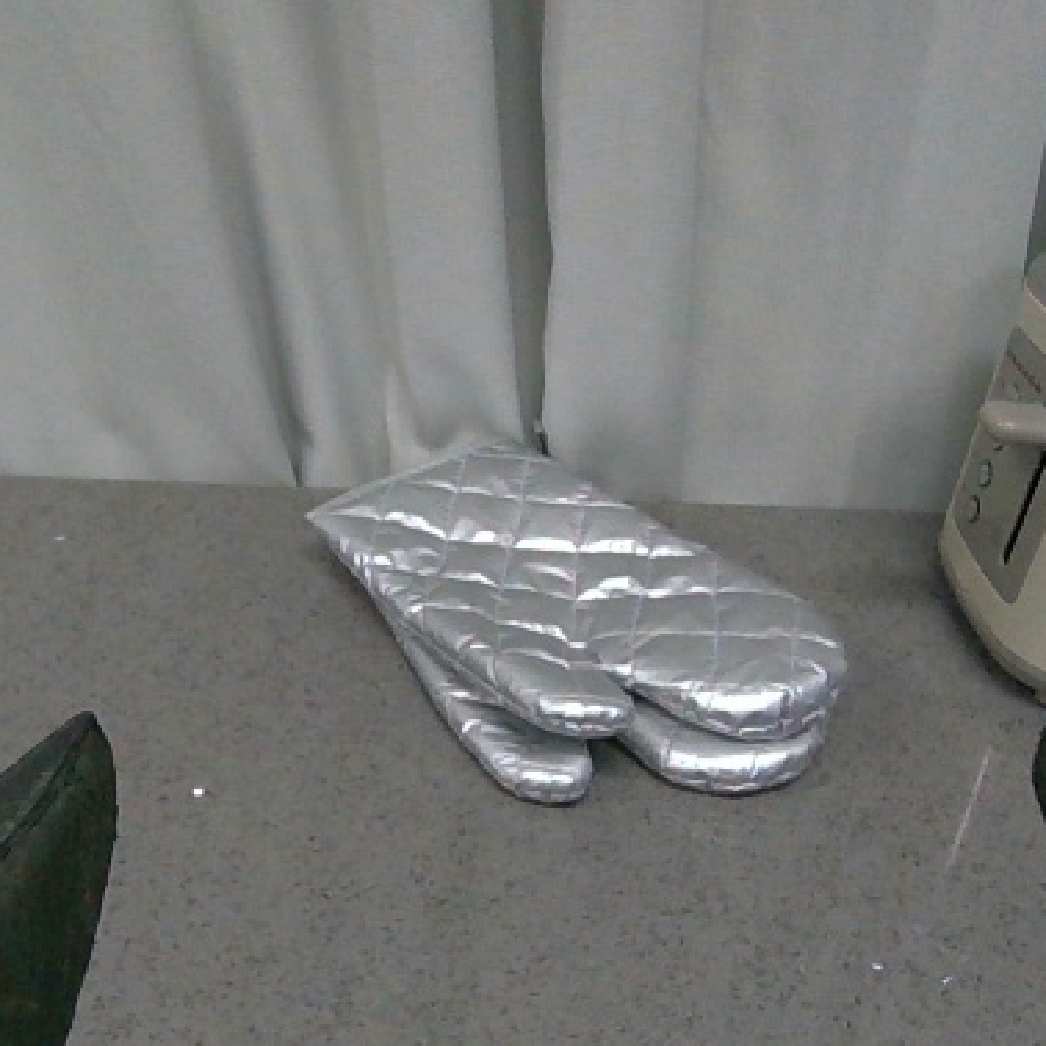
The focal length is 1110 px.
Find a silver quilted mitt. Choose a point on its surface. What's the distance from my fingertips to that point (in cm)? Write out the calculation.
Where the fingertips would meet: at (570, 737), depth ~ 10.2 cm
Silver quilted mitt: at (549, 604), depth ~ 53.5 cm
Ahead = object depth - fingertip depth = 53.5 - 10.2 = 43.3 cm
Right of the fingertips ~ 3.4 cm
Down from the fingertips ~ 1.4 cm
Straight-line distance = sqrt(ahead**2 + right**2 + down**2) = sqrt(43.3**2 + 3.4**2 + 1.4**2) = 43.5 cm
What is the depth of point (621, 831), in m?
0.459
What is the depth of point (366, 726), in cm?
50.9
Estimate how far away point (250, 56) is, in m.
0.560
